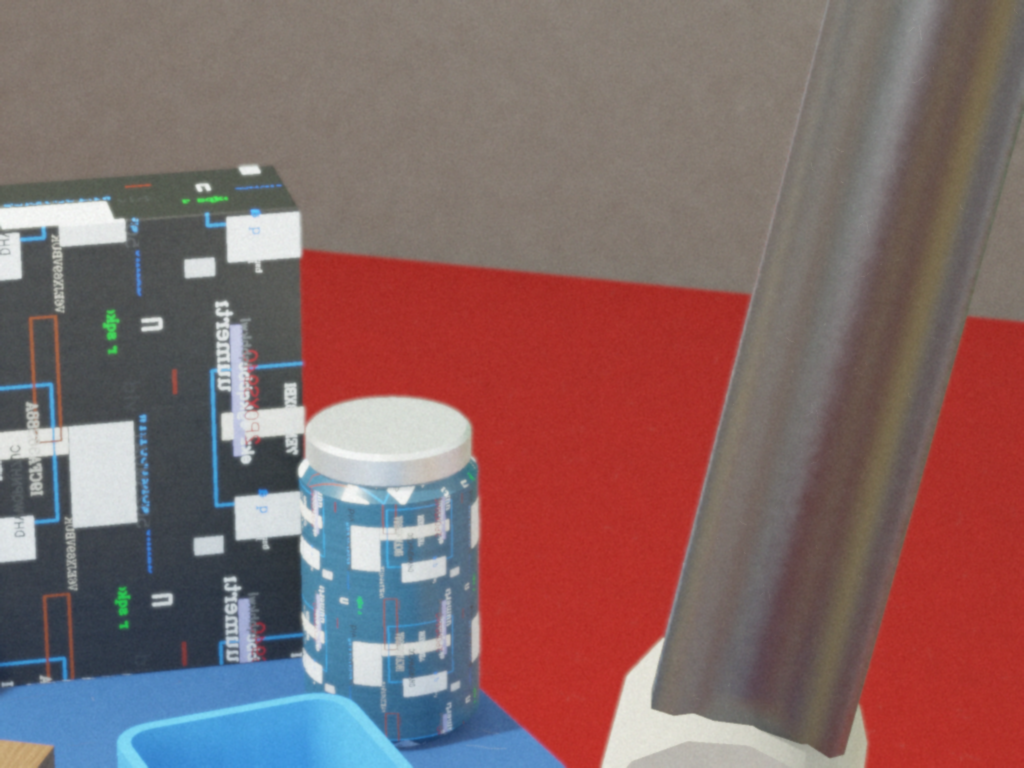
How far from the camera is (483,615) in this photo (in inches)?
124.98

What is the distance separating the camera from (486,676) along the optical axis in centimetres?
306.2

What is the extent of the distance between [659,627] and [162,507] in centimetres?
154.6

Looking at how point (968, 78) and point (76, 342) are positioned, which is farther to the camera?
point (76, 342)

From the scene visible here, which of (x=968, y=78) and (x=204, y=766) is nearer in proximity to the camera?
(x=968, y=78)

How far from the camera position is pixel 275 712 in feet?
4.925

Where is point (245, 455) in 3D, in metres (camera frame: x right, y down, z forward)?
(-0.117, 0.031, 1.639)

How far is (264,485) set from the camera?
5.399ft

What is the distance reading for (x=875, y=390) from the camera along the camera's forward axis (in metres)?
1.041

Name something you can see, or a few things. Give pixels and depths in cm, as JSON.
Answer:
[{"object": "jar", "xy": [392, 564], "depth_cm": 155.9}]

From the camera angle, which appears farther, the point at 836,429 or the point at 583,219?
the point at 583,219

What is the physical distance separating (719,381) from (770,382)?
8.691ft

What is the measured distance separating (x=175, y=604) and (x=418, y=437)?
0.529 feet

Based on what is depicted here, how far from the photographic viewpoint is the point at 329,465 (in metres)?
1.556

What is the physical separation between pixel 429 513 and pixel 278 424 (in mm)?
112

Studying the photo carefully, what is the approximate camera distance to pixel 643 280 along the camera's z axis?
396.9 cm

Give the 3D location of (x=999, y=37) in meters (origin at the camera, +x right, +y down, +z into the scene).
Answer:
(0.131, -0.093, 1.004)

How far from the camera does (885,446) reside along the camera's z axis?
1.050 m
